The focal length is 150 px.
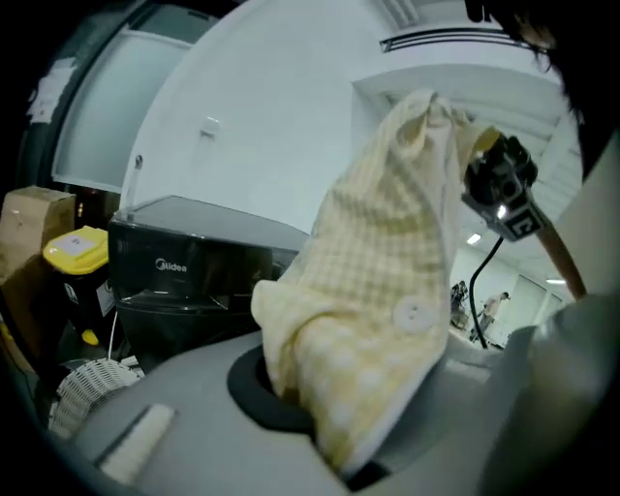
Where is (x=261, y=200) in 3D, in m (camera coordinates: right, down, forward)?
(-0.352, -0.349, 0.927)

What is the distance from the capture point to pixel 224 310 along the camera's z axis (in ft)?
0.730

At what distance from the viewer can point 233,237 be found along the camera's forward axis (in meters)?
0.213

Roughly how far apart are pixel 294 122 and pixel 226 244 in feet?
3.633

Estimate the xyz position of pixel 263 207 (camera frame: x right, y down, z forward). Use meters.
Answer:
(-0.346, -0.303, 0.958)

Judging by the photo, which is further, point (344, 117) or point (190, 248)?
point (344, 117)

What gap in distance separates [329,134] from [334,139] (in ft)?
0.222

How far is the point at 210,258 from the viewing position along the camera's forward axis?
18.6 cm

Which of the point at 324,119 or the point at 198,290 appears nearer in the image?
the point at 198,290

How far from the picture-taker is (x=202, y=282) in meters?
0.188

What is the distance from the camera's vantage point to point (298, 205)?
1142 mm

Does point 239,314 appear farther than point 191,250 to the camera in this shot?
Yes

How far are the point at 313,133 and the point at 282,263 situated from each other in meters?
1.169

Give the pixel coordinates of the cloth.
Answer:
(379, 290)

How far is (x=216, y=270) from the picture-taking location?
0.196m

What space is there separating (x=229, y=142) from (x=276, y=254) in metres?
0.858

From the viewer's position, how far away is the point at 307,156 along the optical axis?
101.4 centimetres

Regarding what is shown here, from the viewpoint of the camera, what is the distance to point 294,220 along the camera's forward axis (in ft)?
3.845
